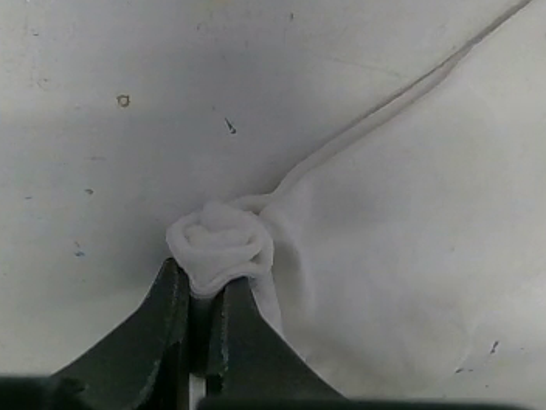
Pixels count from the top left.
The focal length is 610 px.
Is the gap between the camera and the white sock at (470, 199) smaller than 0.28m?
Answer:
Yes.
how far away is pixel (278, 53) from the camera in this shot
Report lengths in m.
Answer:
0.135m, roughly.
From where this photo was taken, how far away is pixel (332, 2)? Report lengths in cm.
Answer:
It's 13.3cm away.
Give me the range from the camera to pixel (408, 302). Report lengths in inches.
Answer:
It's 7.7in away.
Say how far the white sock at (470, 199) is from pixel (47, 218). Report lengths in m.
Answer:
I get 0.118m.
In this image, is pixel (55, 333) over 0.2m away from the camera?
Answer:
No.
